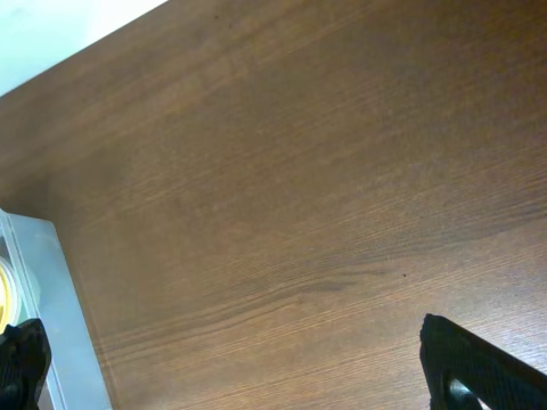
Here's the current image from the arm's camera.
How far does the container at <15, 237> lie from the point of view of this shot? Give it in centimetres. 40.8 cm
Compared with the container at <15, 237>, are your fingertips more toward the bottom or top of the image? bottom
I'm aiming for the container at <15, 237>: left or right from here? left
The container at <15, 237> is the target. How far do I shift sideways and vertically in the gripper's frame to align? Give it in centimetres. 23.6 cm left, 13.3 cm down
